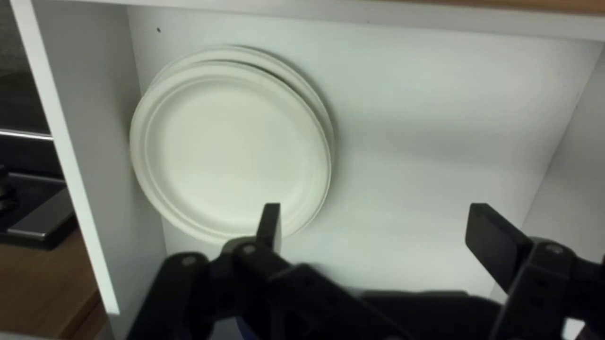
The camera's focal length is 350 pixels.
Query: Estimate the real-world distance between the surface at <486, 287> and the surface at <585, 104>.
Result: ~0.20 meters
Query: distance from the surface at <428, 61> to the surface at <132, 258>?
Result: ~0.31 meters
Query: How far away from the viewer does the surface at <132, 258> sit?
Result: ~0.33 meters
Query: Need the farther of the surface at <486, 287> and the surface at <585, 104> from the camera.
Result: The surface at <486, 287>
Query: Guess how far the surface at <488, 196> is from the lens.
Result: ~0.32 meters
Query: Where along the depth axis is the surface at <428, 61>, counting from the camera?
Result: ~0.27 meters
